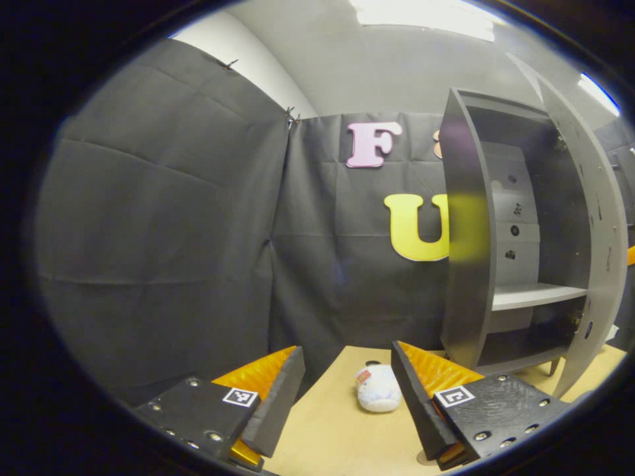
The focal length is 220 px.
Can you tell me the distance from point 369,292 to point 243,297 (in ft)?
1.82

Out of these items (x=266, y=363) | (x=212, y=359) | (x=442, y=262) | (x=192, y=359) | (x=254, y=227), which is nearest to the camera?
(x=266, y=363)

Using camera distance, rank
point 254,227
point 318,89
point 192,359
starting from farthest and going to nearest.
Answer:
point 318,89 → point 254,227 → point 192,359

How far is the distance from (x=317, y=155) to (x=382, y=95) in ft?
6.42

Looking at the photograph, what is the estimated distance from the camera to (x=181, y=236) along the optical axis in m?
0.61

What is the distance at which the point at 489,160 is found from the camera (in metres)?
0.59

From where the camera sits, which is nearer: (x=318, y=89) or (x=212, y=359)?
(x=212, y=359)

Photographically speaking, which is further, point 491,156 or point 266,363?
point 491,156

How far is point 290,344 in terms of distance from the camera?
39.28 inches

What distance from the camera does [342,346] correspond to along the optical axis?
0.91 m

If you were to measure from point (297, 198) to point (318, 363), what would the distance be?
3.270ft

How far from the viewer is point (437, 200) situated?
83.7cm

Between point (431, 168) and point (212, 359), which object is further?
point (431, 168)

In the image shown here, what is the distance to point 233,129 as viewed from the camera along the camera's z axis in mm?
804

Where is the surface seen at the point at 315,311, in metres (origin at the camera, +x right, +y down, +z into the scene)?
(-0.016, 0.404, 0.968)

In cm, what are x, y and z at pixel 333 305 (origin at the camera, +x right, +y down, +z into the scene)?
(7.0, 35.9, 94.9)

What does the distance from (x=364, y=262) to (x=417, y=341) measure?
495mm

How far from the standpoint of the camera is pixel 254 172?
964mm

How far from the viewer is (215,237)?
75.0 cm

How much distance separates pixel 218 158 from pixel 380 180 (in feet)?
2.47

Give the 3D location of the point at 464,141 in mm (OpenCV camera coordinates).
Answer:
(391, -310, 423)

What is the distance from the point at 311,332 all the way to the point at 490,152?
126.7cm

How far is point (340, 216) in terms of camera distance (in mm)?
990
